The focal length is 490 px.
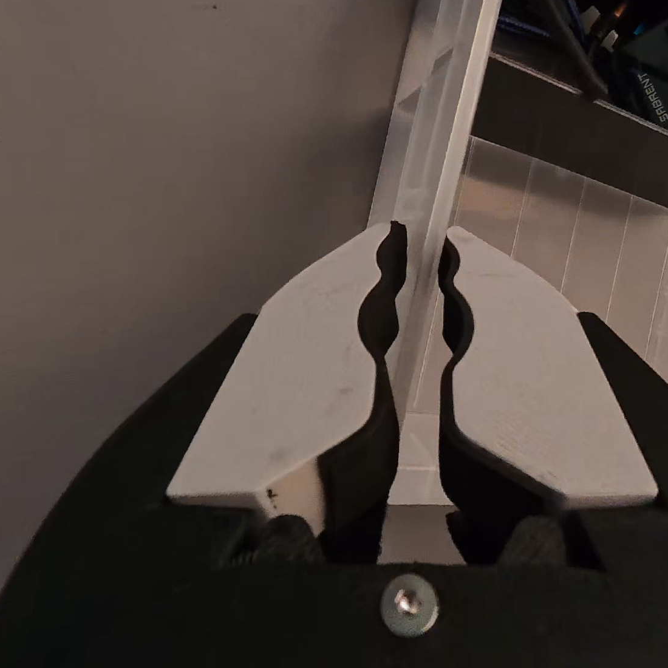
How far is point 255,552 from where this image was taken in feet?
0.225

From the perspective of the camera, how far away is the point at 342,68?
19.3 centimetres

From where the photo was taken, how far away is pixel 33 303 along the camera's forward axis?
0.629 ft

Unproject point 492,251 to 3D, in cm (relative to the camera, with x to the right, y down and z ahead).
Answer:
(3.7, -2.0, 10.6)

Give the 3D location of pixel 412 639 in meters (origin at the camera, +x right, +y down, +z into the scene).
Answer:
(0.009, 0.029, 0.052)

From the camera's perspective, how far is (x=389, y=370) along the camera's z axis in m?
0.133

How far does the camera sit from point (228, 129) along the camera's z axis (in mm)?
190

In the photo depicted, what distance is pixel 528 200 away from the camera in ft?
0.699

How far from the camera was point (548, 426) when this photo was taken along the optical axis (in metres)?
0.071

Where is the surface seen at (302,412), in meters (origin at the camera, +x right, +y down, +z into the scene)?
(-0.004, 0.011, 0.080)

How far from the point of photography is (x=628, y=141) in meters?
0.162

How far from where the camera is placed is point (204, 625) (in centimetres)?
5.6
